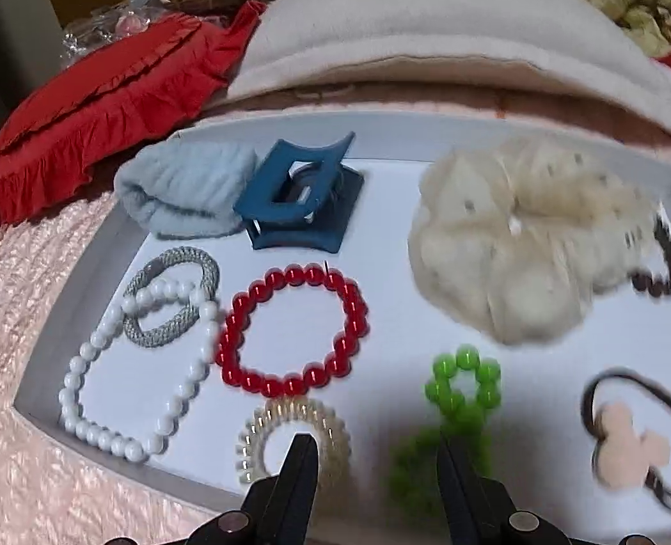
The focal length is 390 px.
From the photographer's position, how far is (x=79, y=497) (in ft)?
0.43

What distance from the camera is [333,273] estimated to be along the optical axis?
0.588 ft

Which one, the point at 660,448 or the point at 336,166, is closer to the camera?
the point at 660,448

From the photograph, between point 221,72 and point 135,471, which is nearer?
point 135,471

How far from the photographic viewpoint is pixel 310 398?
14.5cm

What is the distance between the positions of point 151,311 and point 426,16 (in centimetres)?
26.5

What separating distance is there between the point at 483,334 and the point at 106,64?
1.300 ft

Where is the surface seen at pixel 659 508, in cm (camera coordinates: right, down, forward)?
(12.3, 8.3, 9.1)

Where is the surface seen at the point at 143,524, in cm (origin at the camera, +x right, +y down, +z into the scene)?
(-8.2, 9.7, 12.3)

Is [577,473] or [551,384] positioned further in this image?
[551,384]

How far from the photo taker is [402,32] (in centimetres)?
24.9

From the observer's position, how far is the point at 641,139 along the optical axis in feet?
0.76

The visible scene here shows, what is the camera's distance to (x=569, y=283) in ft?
0.42

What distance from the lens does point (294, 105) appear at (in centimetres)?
31.7

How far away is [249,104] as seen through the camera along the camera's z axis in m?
0.32

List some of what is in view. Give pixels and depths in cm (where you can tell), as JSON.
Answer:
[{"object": "green bead bracelet", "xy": [452, 405]}, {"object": "grey ring", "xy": [174, 303]}, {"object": "white pearl bracelet", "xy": [132, 386]}, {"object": "red bead bracelet", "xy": [292, 335]}, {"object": "clear coil tie", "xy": [292, 410]}, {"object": "cream scrunchie", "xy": [522, 239], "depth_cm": 14.3}]

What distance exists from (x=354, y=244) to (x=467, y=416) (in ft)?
0.33

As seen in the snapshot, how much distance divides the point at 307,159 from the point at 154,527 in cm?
19.1
